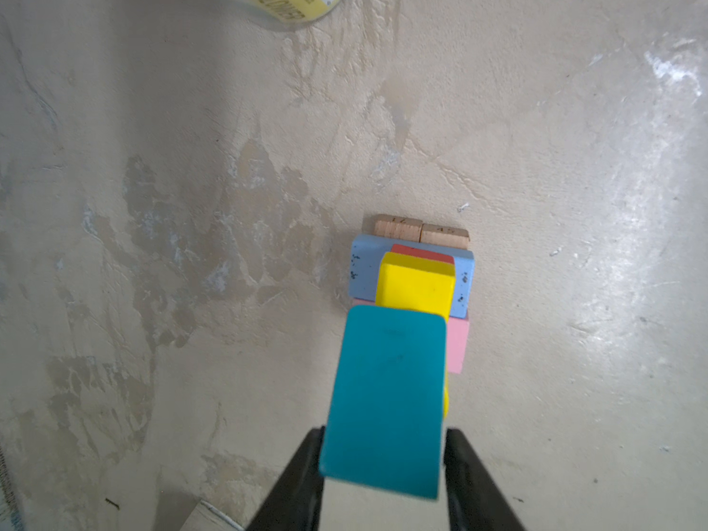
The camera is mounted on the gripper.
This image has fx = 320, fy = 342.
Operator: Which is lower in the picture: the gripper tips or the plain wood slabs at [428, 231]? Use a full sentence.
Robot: In the picture, the gripper tips appear lower than the plain wood slabs at [428, 231].
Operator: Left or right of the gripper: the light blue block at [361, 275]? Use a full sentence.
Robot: From the hand's current position, the light blue block at [361, 275] is to the left.
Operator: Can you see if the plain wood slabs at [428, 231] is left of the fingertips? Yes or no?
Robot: no
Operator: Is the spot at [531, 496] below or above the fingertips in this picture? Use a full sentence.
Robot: In the picture, the spot at [531, 496] is below the fingertips.
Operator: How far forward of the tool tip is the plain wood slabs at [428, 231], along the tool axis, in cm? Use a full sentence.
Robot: Only counting the approach direction, the plain wood slabs at [428, 231] is forward of the fingertip plane by 8.9 centimetres.
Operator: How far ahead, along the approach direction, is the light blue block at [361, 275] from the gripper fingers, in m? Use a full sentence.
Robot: Depth-wise, along the approach, the light blue block at [361, 275] lies in front of the fingers by 0.076 metres.
